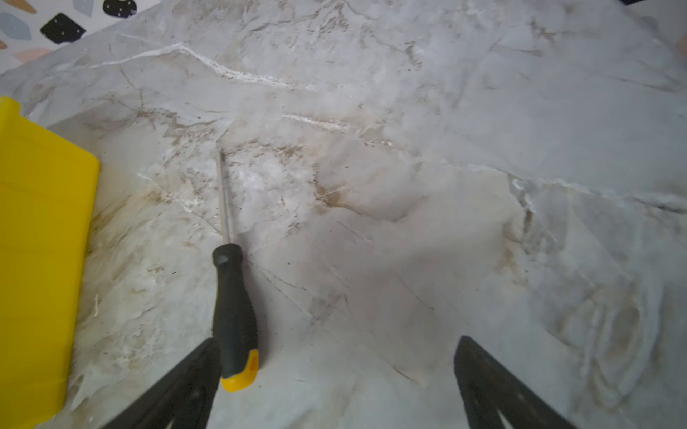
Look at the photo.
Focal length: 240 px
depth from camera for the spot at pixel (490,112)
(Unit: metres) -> 0.190 metres or so.
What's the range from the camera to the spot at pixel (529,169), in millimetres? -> The camera is 169 millimetres from the spot at pixel (529,169).
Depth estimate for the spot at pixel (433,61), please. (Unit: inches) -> Somewhere near 8.6 inches.
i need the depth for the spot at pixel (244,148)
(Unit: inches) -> It's 9.0 inches away.
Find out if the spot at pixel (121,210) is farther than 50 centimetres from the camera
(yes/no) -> no
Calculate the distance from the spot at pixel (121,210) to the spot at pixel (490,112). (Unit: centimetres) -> I get 34.0 centimetres.
